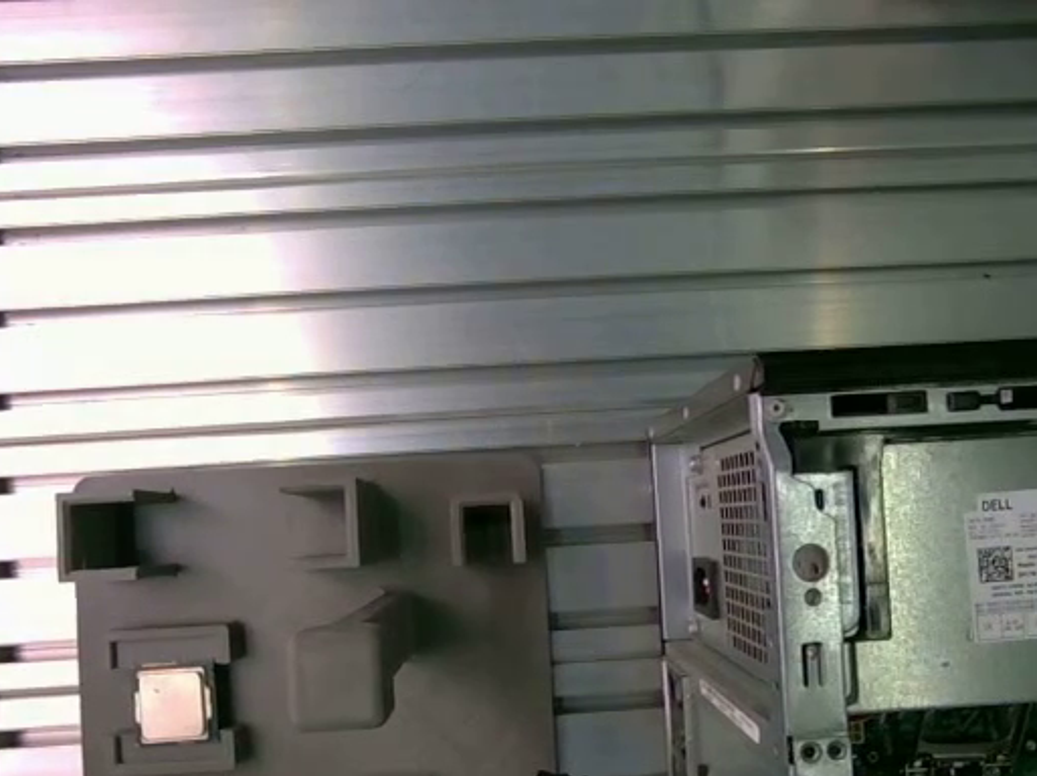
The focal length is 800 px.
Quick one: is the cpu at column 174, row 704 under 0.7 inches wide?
No

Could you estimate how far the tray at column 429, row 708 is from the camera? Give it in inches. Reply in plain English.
The range from the camera to the tray at column 429, row 708 is 14.7 inches.

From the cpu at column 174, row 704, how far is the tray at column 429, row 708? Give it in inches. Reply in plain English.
A straight line from the cpu at column 174, row 704 to the tray at column 429, row 708 would be 4.5 inches long.

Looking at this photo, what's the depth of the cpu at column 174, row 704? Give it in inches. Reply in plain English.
The estimated depth of the cpu at column 174, row 704 from the camera is 14.0 inches.

